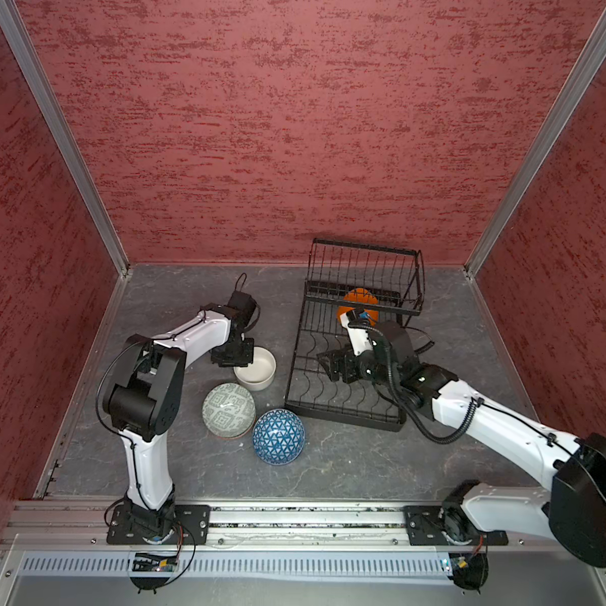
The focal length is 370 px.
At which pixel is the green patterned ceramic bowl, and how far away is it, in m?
(230, 410), 0.870 m
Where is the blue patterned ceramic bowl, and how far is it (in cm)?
(279, 436), 84.5 cm
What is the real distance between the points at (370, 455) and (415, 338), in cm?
37.2
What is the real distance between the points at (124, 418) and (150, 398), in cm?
5.2
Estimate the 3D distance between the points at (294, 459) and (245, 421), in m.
0.149
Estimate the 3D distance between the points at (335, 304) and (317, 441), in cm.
32.7
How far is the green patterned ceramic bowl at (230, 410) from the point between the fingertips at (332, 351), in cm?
28.0
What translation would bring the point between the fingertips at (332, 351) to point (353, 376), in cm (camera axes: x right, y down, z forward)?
3.1, 3.7, -9.3
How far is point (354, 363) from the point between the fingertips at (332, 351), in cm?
10.6
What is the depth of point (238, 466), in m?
0.830
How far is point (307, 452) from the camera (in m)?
0.853
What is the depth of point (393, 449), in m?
0.857
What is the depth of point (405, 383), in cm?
63.5
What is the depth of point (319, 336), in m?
1.035
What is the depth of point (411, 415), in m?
0.586
